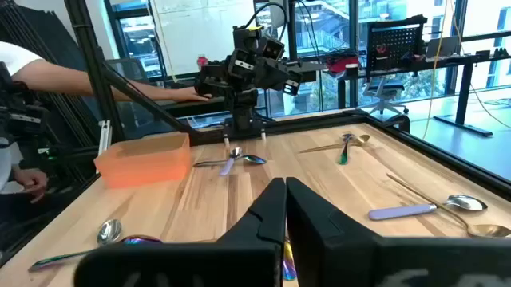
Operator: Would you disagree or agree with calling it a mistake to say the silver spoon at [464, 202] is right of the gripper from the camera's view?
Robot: disagree
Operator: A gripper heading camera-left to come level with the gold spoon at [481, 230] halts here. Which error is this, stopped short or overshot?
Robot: overshot
